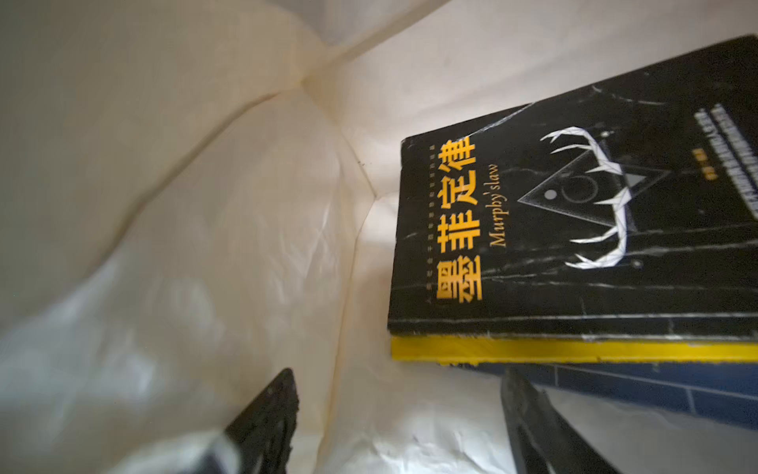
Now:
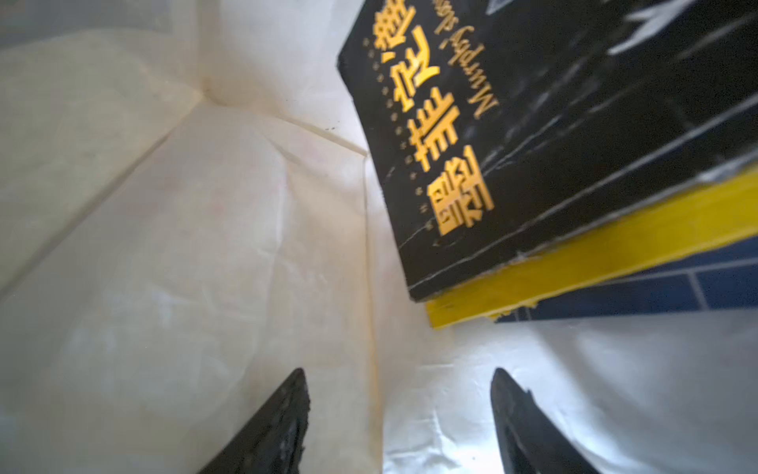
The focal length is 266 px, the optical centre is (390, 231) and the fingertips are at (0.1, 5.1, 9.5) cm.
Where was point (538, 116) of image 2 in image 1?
[525, 268]
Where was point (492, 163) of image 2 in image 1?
[490, 275]
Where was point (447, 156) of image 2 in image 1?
[462, 253]
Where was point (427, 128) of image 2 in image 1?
[454, 228]
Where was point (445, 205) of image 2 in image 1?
[448, 280]
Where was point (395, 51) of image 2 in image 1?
[451, 170]
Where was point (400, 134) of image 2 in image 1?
[431, 217]
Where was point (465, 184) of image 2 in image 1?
[467, 276]
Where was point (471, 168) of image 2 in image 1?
[475, 269]
